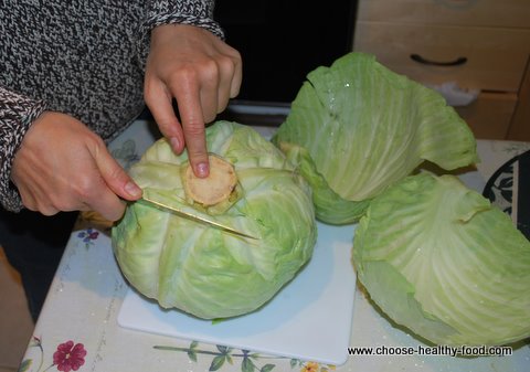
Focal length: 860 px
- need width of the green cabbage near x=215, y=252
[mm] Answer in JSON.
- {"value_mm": 224}
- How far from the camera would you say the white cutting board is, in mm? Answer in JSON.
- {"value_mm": 1021}
